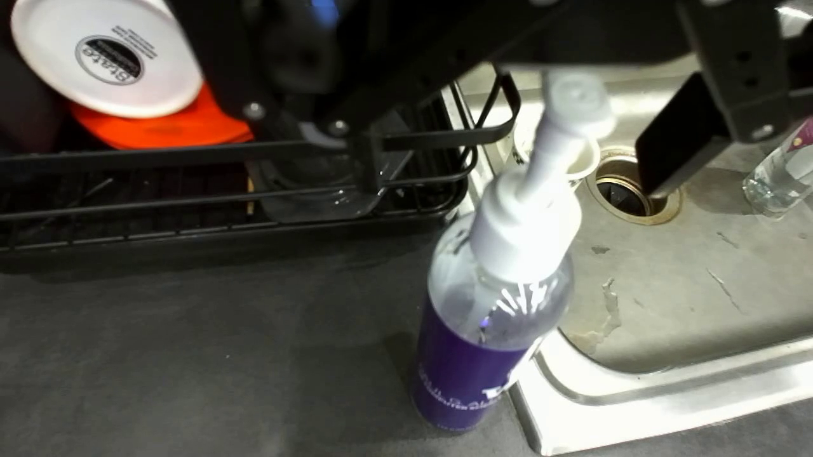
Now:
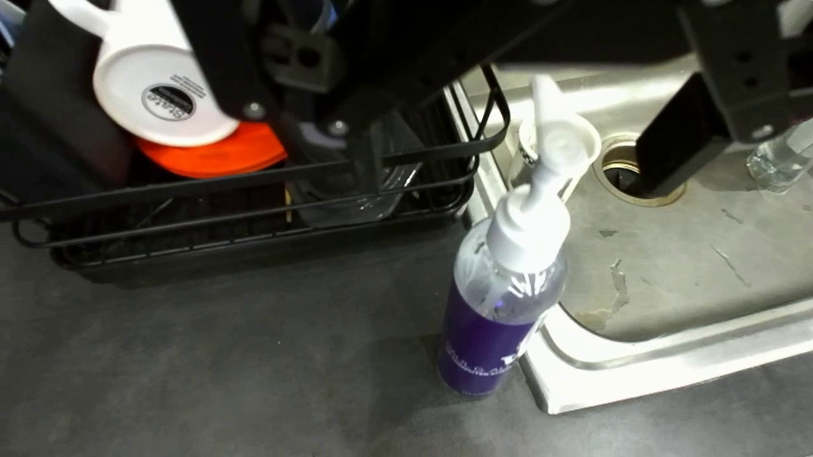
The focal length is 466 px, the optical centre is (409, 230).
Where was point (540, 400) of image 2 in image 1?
[532, 439]
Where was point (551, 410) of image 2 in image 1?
[544, 451]
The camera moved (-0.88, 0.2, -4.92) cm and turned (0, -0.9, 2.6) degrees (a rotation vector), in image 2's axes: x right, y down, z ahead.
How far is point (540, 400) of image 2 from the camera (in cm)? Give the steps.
Same point in image 1: (532, 439)
Lens distortion: small
Without the rotation = (532, 439) rotated by (0, 0.9, -2.6) degrees = (549, 434)
Shift in y = 434 - 400 = 34 px
Pixels from centre = 434 - 230 = 204 px
Depth = (focal length × move down - pixels from centre × move ahead) / shift = (466 × 0.2 - 204 × (-4.92)) / 34 = (93.2 - (-1003.68)) / 34 = 1096.88 / 34 = 32.3 cm
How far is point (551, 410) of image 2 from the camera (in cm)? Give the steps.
Same point in image 1: (544, 451)
Lens distortion: small
Without the rotation = (544, 451) rotated by (0, 0.9, -2.6) degrees = (562, 446)
Shift in y = 446 - 410 = 36 px
Pixels from centre = 446 - 230 = 216 px
Depth = (focal length × move down - pixels from centre × move ahead) / shift = (466 × 0.2 - 216 × (-4.92)) / 36 = (93.2 - (-1062.72)) / 36 = 1155.92 / 36 = 32.1 cm
